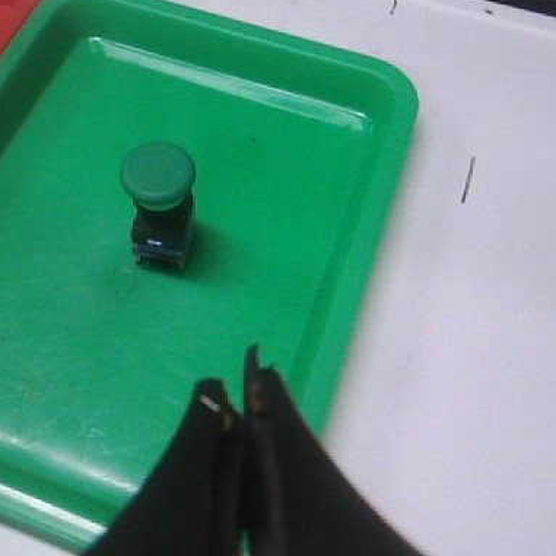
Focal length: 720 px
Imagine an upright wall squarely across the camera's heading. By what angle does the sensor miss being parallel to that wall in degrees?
About 62°.
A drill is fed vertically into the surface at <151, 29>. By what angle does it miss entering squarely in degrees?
About 71°.
